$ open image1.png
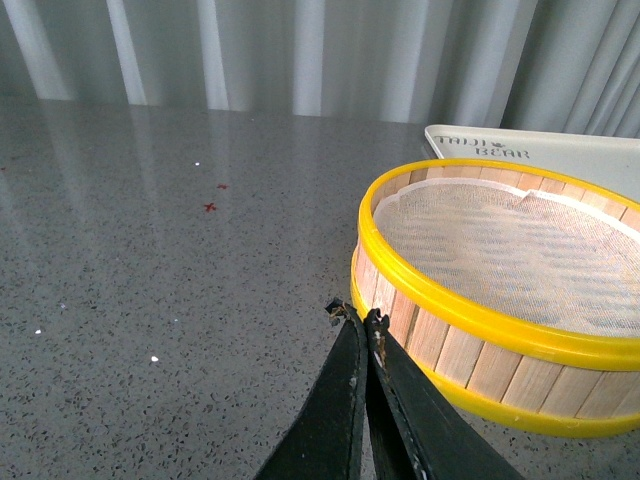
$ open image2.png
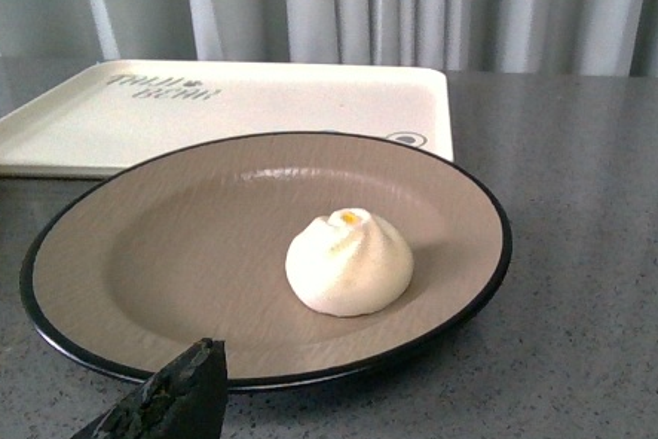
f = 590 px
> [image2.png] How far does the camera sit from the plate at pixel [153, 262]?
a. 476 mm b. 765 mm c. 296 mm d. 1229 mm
c
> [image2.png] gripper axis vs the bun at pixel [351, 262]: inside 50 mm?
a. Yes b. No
b
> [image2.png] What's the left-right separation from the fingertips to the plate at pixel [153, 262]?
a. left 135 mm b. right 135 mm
a
